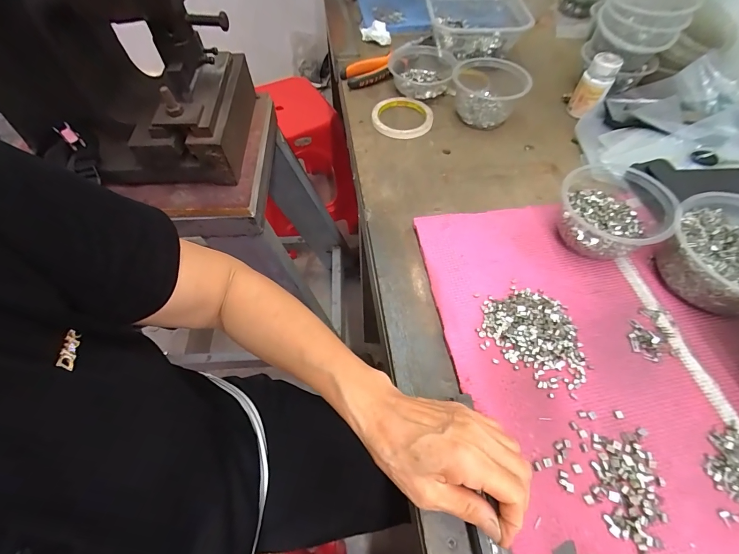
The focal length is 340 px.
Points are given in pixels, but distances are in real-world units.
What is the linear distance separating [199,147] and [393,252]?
0.30 meters

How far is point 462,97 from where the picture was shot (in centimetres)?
58.4

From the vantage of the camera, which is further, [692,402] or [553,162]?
[553,162]

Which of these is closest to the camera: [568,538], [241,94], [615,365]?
[568,538]

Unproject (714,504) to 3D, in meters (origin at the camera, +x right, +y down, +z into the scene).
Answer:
(0.279, 0.184, 0.277)

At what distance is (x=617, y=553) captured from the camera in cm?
26.1

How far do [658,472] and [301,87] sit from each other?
1.10 metres

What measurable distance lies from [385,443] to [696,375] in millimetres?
318

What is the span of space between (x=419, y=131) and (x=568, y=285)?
31.2 centimetres

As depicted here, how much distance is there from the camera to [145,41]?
0.50 metres

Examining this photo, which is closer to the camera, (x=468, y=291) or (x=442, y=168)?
(x=468, y=291)

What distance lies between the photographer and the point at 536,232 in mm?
426

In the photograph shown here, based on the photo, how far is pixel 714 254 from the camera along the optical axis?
1.209ft

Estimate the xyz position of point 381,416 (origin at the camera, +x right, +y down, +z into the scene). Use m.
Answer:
(0.009, 0.106, 0.259)

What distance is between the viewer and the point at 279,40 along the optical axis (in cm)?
119.8

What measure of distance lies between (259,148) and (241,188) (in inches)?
3.43

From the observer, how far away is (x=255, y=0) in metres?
0.89

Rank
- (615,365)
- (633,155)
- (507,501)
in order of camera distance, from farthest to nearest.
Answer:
1. (633,155)
2. (615,365)
3. (507,501)

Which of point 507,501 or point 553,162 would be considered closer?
point 507,501

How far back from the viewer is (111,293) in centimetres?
22.6

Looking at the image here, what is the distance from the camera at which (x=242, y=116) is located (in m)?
0.67

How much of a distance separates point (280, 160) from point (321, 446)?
0.58 metres

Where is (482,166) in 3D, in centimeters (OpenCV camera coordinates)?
(16.5, -16.2, 49.9)
